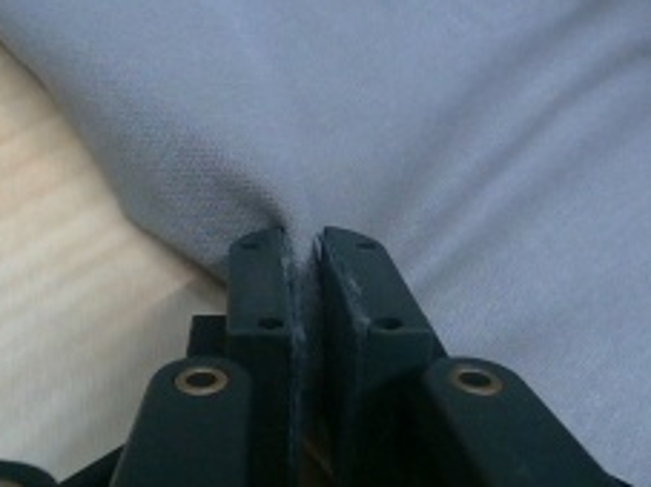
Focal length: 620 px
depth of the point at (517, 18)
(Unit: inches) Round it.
7 in
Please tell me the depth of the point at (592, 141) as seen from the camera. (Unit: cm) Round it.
14 cm
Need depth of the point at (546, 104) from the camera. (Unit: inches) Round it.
6 in
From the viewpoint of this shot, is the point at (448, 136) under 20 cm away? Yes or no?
yes
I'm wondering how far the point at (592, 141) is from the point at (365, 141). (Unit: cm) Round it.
5 cm
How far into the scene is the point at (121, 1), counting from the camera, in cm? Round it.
14 cm
